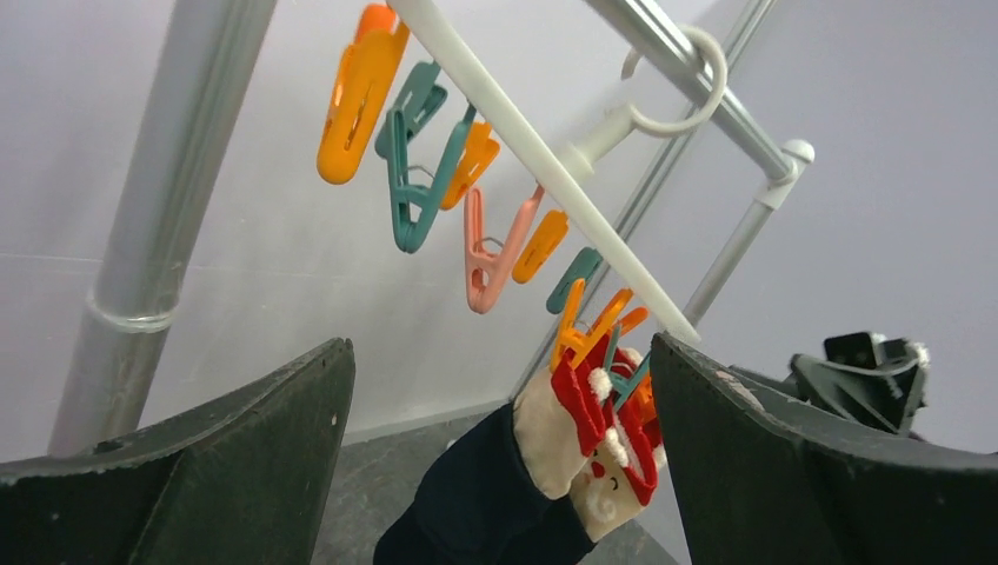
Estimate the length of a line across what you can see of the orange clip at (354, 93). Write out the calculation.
Actual span ≈ 1.9 cm
Endpoints: (334, 85), (382, 104)
Span in pixels = √((382 − 334)² + (104 − 85)²) = 52 px
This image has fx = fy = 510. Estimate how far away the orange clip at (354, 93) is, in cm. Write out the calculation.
Depth = focal length × actual span / span in pixels = 510 × 1.9 / 52 = 18.6 cm
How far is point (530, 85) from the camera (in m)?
0.593
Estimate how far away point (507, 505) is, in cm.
29.1
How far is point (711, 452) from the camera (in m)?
0.104
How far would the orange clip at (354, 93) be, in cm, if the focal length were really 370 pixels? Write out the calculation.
Depth = focal length × actual span / span in pixels = 370 × 1.9 / 52 = 13.5 cm
